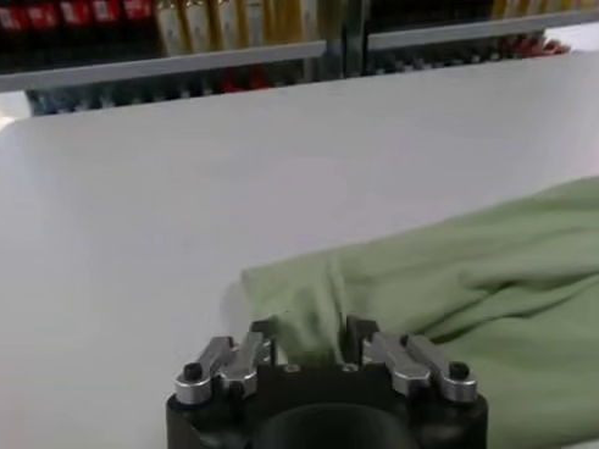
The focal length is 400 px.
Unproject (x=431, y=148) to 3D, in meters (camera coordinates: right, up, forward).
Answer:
(0.153, 0.088, 0.472)

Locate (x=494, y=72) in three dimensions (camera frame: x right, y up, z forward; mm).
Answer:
(318, 247, 664)

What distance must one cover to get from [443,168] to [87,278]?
1.187 feet

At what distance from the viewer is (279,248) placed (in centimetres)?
34.1

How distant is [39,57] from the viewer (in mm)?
980

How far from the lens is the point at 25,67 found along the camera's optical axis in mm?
972

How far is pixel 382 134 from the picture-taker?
50.2 centimetres

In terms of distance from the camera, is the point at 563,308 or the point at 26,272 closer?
the point at 563,308

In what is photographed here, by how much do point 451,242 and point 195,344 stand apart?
0.20 metres

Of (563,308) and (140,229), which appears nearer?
(563,308)

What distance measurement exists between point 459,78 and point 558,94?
13.9 centimetres

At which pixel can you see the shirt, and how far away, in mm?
[509, 281], 279 mm

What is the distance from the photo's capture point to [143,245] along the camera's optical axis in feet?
1.14

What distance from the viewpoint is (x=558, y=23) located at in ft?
4.07

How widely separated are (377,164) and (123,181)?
27.8 cm

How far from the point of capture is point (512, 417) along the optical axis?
0.697 ft

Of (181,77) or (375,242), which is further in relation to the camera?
(181,77)

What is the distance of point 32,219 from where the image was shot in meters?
0.38
